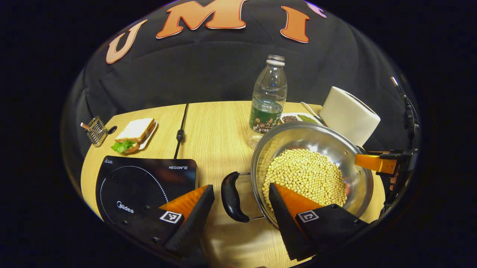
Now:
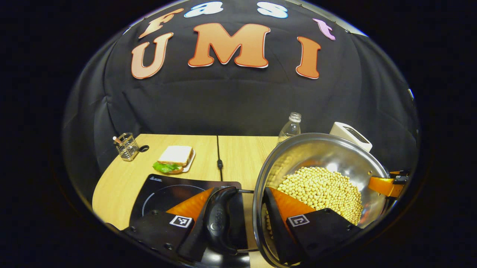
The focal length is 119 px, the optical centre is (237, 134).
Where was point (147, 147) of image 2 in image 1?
[115, 128]
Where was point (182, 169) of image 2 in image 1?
[138, 146]
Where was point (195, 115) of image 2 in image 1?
[163, 86]
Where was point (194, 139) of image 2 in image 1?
[161, 111]
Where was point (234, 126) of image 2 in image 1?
[207, 94]
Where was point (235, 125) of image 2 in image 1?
[209, 93]
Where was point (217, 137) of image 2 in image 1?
[187, 105]
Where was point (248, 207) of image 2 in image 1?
hidden
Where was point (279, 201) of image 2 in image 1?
on the gripper
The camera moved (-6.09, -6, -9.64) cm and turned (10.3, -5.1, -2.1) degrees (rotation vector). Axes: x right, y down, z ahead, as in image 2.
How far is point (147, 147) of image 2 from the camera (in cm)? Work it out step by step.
In image 1: (115, 128)
Lens distortion: too large to triangulate
Depth ≈ 43.3 cm
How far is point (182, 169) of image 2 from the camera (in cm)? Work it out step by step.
In image 1: (138, 146)
Lens distortion: too large to triangulate
Depth ≈ 34.8 cm
